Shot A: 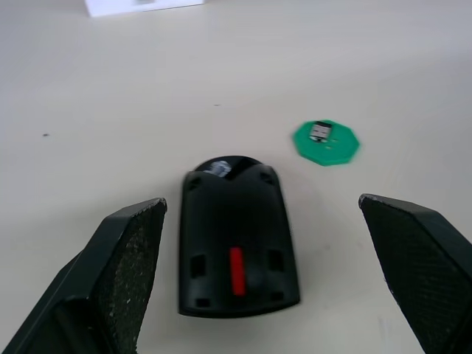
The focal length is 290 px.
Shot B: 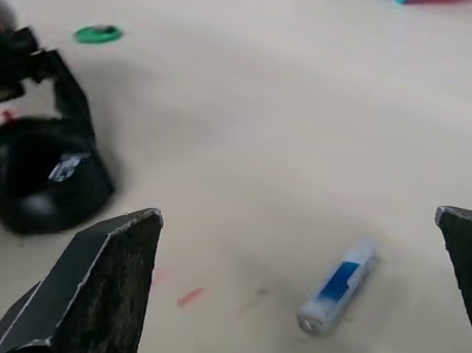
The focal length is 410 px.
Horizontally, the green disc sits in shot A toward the right.
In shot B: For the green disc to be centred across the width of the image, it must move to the right.
